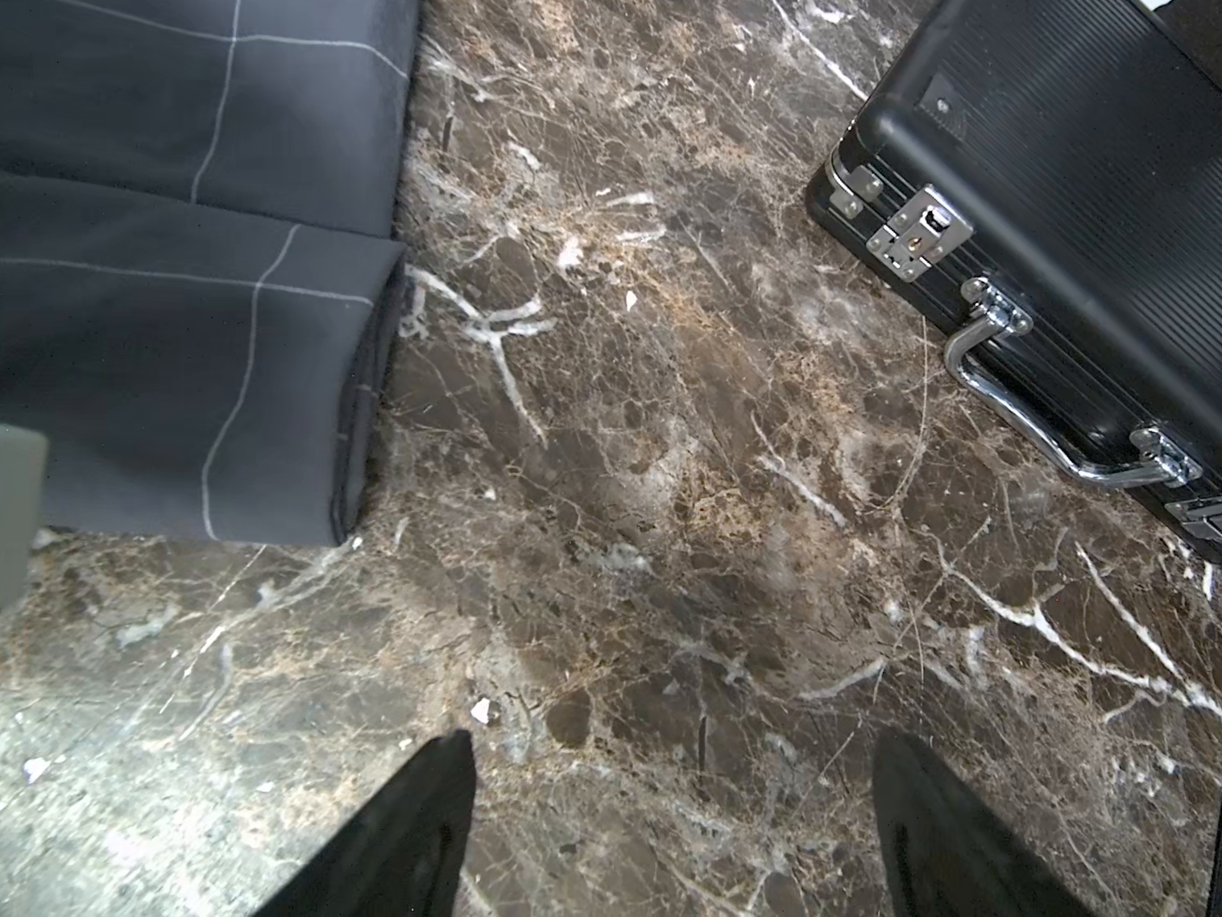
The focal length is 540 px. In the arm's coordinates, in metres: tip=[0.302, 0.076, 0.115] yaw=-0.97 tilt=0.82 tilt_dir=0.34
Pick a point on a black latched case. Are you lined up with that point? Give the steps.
Black latched case: pixel (1154, 284)
Where the gripper would land if lowered vertically: (589, 693)
Offset right in the picture ≈ 0.235 m
Offset up in the picture ≈ 0.160 m
Picture right, in the arm's axes = (cos(yaw), sin(yaw)) = (cos(-0.97), sin(-0.97)) = (0.565, -0.825)
Picture up, in the arm's axes = (-sin(yaw), cos(yaw)) = (0.825, 0.565)
Move = offset right * picture right + offset up * picture up = 0.235 * (0.565, -0.825) + 0.160 * (0.825, 0.565) = (0.265, -0.103) m
Goal = tip + move = (0.302, 0.076) + (0.265, -0.103) = (0.567, -0.027) m
Length of the move = sqrt(0.265^2 + (-0.103)^2) = 0.284 m
Lined up (within 0.02 m)? 0.284 >= 0.02, so no
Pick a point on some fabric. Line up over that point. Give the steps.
Fabric: pixel (177, 334)
Where the gripper would land if lowered vertically: (589, 693)
Offset right in the picture ≈ -0.145 m
Offset up in the picture ≈ 0.105 m
Picture right, in the arm's axes = (cos(yaw), sin(yaw)) = (cos(-0.97), sin(-0.97)) = (0.565, -0.825)
Picture up, in the arm's axes = (-sin(yaw), cos(yaw)) = (0.825, 0.565)
Move = offset right * picture right + offset up * picture up = -0.145 * (0.565, -0.825) + 0.105 * (0.825, 0.565) = (0.005, 0.179) m
Goal = tip + move = (0.302, 0.076) + (0.005, 0.179) = (0.307, 0.255) m
Length of the move = sqrt(0.005^2 + 0.179^2) = 0.179 m
Lined up already (within 0.02 m)? 0.179 >= 0.02, so no
